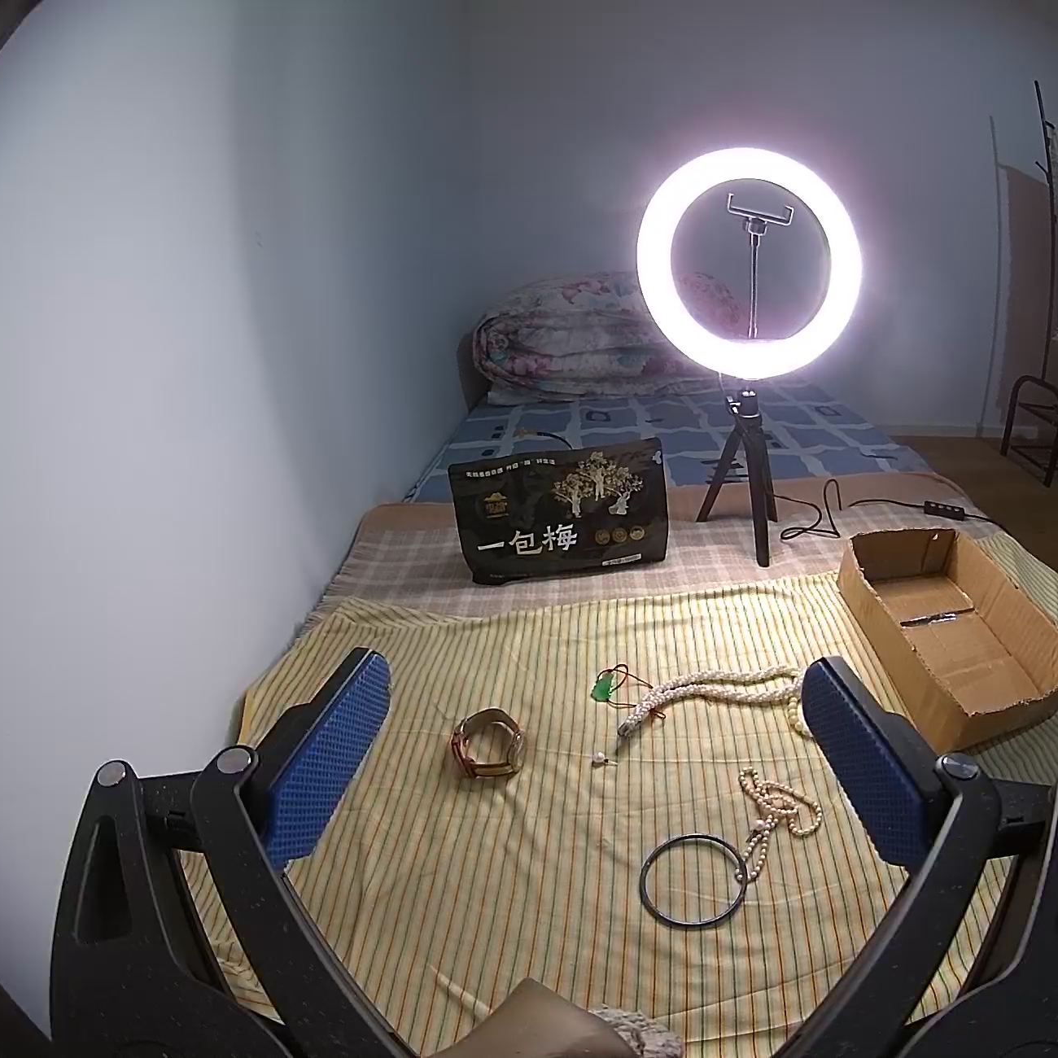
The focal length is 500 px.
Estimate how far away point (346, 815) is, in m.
0.297
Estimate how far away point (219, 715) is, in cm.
34.2
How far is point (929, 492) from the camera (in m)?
0.699
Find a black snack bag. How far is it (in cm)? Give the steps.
Location: (561, 511)
Edges: (457, 526), (666, 498)
Apparent span = √((666 - 457)² + (526 - 498)²) = 211 px
Actual span ≈ 23.7 cm
Distance from the camera = focal length · actual span / apparent span = 500 · 23.7 / 211 = 56.2 cm
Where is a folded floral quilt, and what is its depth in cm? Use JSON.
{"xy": [566, 343], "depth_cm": 124.1}
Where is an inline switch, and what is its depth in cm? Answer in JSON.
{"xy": [944, 509], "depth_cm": 62.5}
